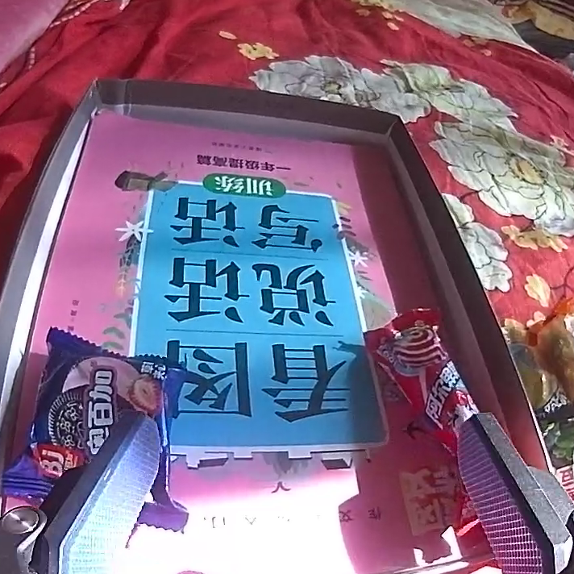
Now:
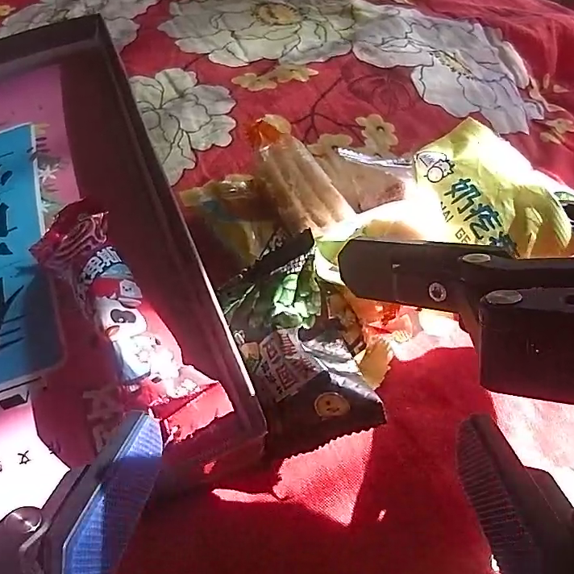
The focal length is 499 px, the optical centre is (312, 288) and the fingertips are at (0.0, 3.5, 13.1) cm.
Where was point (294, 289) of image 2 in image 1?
out of view
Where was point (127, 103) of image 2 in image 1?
[436, 223]
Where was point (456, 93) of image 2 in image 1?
out of view
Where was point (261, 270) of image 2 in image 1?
[559, 415]
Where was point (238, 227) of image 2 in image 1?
[536, 375]
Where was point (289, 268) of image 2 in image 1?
out of view
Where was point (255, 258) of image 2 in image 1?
[549, 403]
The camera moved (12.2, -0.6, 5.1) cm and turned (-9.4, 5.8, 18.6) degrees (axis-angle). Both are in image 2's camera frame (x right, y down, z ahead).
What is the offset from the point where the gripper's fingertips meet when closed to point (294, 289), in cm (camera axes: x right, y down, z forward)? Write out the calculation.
Match in image 1: out of view, so can't triangulate
Estimated depth ≈ 16.2 cm
Right of the camera = (x - centre x) · depth / focal length = (294 - 312) · 16.2 / 499 = -0.6 cm
Down from the camera = (y - centre y) · depth / focal length = (289 - 288) · 16.2 / 499 = 0.0 cm
Offset = (right, down, depth) - fingertips = (-0.6, 0.0, 16.2) - (0.0, 3.5, 13.1) = (-0.6, -3.5, 3.1) cm
Between the fingers? no
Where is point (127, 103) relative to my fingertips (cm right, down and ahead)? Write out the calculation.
Match in image 1: (436, 223)
Lens distortion: too large to triangulate
Estimated depth ≈ 23.4 cm
Right of the camera ≈ -9.6 cm
Down from the camera ≈ -9.6 cm
Offset = (right, down, depth) - fingertips = (-9.6, -9.6, 23.4) - (0.0, 3.5, 13.1) = (-9.6, -13.1, 10.3) cm
Between the fingers? no
